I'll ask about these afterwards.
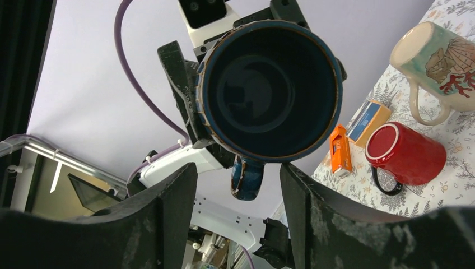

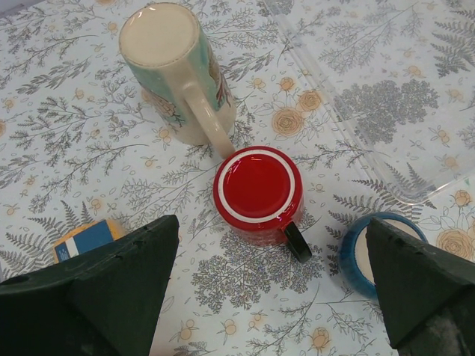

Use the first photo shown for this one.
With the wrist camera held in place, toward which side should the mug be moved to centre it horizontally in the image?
Left.

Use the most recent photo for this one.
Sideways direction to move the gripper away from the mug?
Right.

